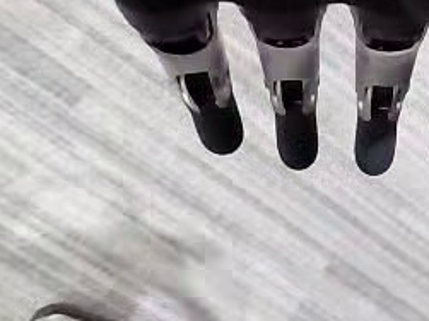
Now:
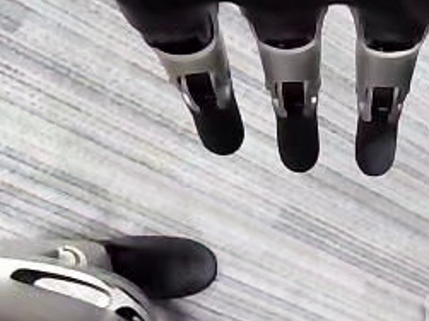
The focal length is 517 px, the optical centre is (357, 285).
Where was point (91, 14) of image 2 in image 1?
[150, 98]
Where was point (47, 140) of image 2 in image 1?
[83, 211]
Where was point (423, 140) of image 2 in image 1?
out of view
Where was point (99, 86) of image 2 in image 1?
[147, 166]
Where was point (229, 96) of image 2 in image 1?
on the gripper
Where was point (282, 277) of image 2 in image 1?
out of view
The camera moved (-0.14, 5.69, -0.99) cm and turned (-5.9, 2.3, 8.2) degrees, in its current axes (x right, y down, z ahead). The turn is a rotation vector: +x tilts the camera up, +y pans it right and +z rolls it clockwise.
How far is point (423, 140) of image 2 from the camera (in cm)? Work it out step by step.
In image 1: out of view, so can't triangulate
Depth ≈ 63.7 cm
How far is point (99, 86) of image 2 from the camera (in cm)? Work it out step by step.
In image 1: (147, 166)
Lens distortion: small
Corrected for the turn = (147, 166) rotated by (5.9, -2.3, -8.2) degrees = (97, 140)
Parallax in y = 140 − 86 = 54 px
Pixels from centre = 140 − 285 = -145 px
Depth = (focal length × move down − pixels from centre × move ahead) ÷ parallax = (517 × 5.69 − (-145) × (-0.99)) ÷ 54 = (2941.73 − 143.55) ÷ 54 = 2798.18 ÷ 54 = 51.8 cm
